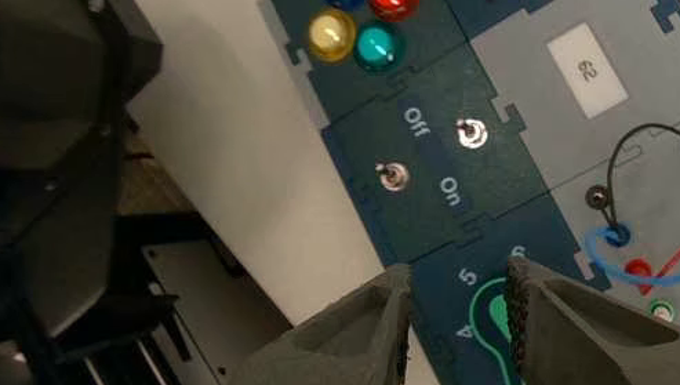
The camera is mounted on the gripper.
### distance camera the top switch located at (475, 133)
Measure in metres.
0.333 m

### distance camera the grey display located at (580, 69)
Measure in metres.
0.311 m

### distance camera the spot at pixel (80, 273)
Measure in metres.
0.428 m

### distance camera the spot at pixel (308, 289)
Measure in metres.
0.478 m

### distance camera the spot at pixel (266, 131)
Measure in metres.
0.496 m

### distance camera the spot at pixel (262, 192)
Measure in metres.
0.497 m

